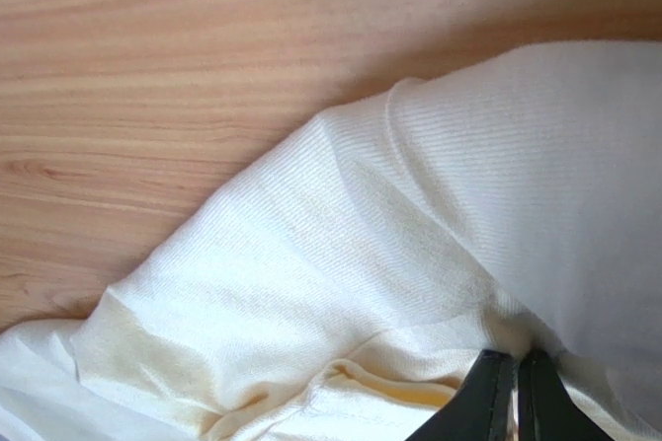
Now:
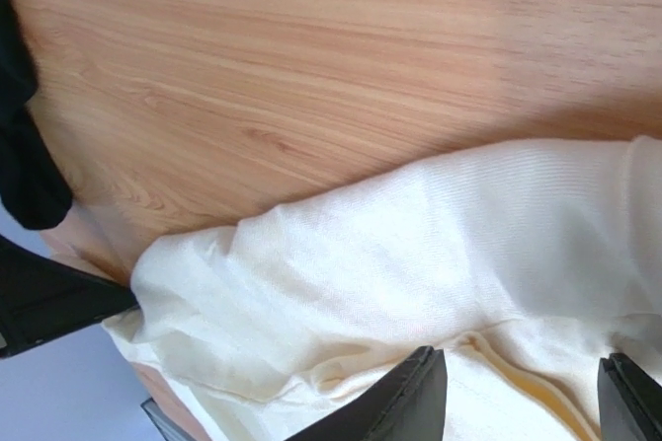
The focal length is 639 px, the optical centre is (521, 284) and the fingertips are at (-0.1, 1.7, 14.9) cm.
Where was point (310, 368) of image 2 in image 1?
[208, 429]
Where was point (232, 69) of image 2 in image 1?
out of view
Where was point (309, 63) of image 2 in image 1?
[27, 64]
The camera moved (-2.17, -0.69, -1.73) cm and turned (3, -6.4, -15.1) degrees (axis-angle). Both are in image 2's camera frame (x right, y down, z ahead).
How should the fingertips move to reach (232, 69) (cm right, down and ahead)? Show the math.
In image 1: out of view, so can't triangulate
Depth by eye ≈ 20.1 cm
Right of the camera = (x - centre x) × depth / focal length = (232 - 521) × 20.1 / 639 = -9.1 cm
Down from the camera = (y - centre y) × depth / focal length = (69 - 284) × 20.1 / 639 = -6.8 cm
Offset = (right, down, depth) - fingertips = (-9.1, -6.8, 20.1) - (-0.1, 1.7, 14.9) = (-9.0, -8.5, 5.2) cm
Between the fingers? no
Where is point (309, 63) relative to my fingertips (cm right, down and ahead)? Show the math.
In image 1: (27, 64)
Lens distortion: small
Corrected for the turn = (27, 64) rotated by (-3, 6.4, 15.1) degrees = (201, 13)
Parallax in x = 201 - 309 = -108 px
Pixels from centre = 201 - 521 = -320 px
Depth = (focal length × move right - pixels from centre × move ahead) / parallax = (639 × (-2.17) - (-320) × (-1.73)) / (-108) = (-1386.63 - 553.6) / (-108) = -1940.23 / (-108) = 18.0 cm
Right of the camera = (x - centre x) × depth / focal length = (309 - 521) × 18.0 / 639 = -6.0 cm
Down from the camera = (y - centre y) × depth / focal length = (63 - 284) × 18.0 / 639 = -6.2 cm
Offset = (right, down, depth) - fingertips = (-6.0, -6.2, 18.0) - (-0.1, 1.7, 14.9) = (-5.9, -7.9, 3.1) cm
Between the fingers? no
